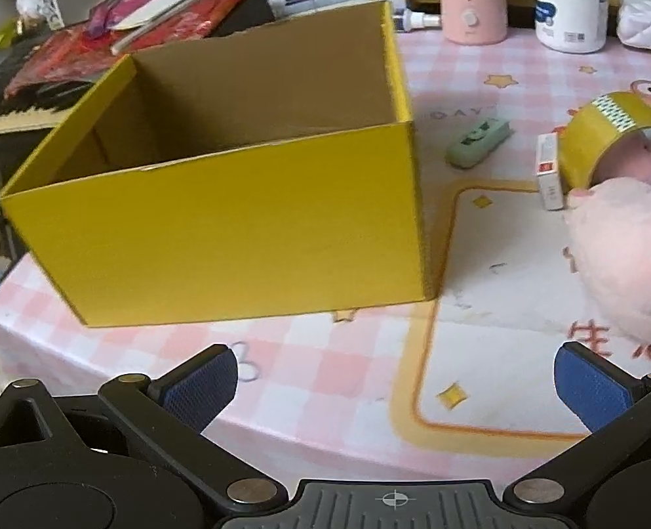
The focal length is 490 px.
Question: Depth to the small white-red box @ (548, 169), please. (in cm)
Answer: 29.8

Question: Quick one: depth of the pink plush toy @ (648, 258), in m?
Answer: 0.189

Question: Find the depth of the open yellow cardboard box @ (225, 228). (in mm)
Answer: 254

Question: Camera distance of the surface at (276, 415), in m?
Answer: 0.250

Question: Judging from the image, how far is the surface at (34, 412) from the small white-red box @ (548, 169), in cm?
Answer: 31.3

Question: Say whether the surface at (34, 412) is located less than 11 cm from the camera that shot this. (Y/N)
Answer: Y

